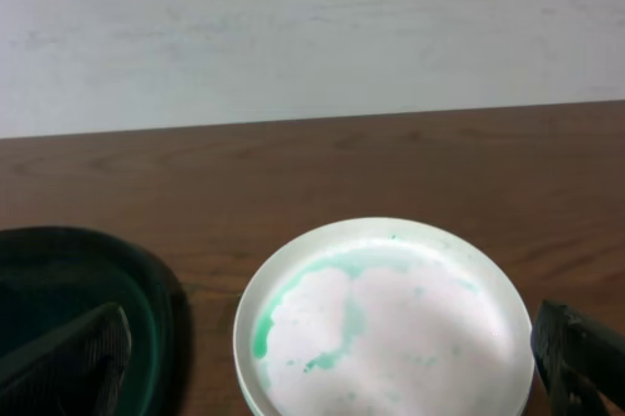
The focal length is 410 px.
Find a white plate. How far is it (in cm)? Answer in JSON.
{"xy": [383, 322], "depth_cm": 28.4}
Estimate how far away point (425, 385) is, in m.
0.245
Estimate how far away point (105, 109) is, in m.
0.632
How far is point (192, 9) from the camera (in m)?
0.549
